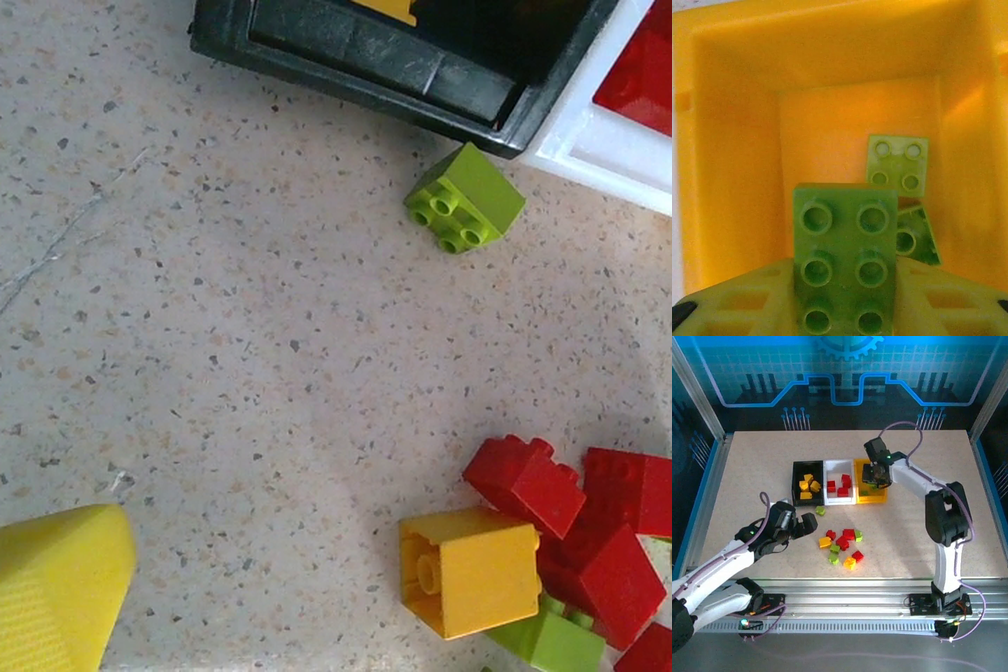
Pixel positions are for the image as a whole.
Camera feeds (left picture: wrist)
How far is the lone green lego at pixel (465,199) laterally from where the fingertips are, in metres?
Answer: Approximately 0.022 metres to the right.
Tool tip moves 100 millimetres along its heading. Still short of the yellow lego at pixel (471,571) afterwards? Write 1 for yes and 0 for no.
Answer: 0
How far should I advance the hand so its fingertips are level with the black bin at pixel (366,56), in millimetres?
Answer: It's 126 millimetres.
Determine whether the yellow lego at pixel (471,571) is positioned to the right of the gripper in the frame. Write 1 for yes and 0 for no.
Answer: 1
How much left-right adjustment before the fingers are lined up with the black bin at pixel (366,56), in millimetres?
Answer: Something like 12 millimetres to the left.
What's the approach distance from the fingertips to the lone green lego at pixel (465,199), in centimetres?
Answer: I'd say 12.5 centimetres.
